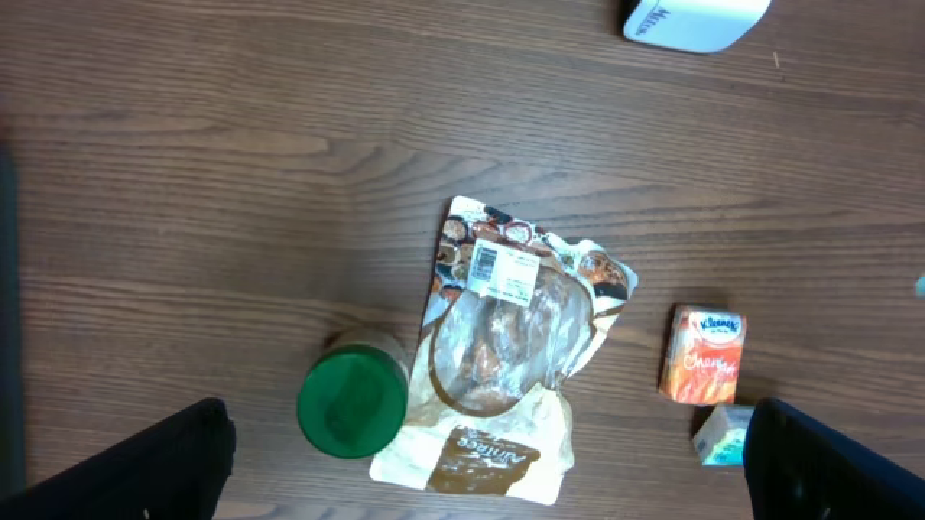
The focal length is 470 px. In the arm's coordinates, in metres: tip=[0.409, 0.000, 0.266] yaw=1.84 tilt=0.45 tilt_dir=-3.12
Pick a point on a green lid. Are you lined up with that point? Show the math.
Green lid: at (351, 405)
Going straight down, the gripper lands at: (421, 298)
Offset right in the picture ≈ -0.044 m
Offset up in the picture ≈ -0.056 m
Picture right, in the arm's axes = (cos(yaw), sin(yaw)) = (cos(1.84), sin(1.84)) = (-0.266, 0.964)
Picture up, in the arm's axes = (-sin(yaw), cos(yaw)) = (-0.964, -0.266)
Move = offset right × picture right + offset up × picture up = -0.044 × (-0.266, 0.964) + (-0.056) × (-0.964, -0.266) = (0.066, -0.028) m
Goal = tip + move = (0.409, 0.000) + (0.066, -0.028) = (0.475, -0.028) m
Length of the move = √(0.066² + (-0.028)²) = 0.072 m
Lined up (within 0.02 m)? 0.072 ≥ 0.02, so no
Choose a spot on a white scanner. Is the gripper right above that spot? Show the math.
White scanner: at (695, 26)
Going straight down, the gripper lands at: (421, 298)
Offset right in the picture ≈ 0.200 m
Offset up in the picture ≈ 0.205 m
Picture right, in the arm's axes = (cos(yaw), sin(yaw)) = (cos(1.84), sin(1.84)) = (-0.266, 0.964)
Picture up, in the arm's axes = (-sin(yaw), cos(yaw)) = (-0.964, -0.266)
Move = offset right × picture right + offset up × picture up = 0.200 × (-0.266, 0.964) + 0.205 × (-0.964, -0.266) = (-0.251, 0.138) m
Goal = tip + move = (0.409, 0.000) + (-0.251, 0.138) = (0.158, 0.138) m
Length of the move = √((-0.251)² + 0.138²) = 0.286 m
Lined up (within 0.02 m)? 0.286 ≥ 0.02, so no
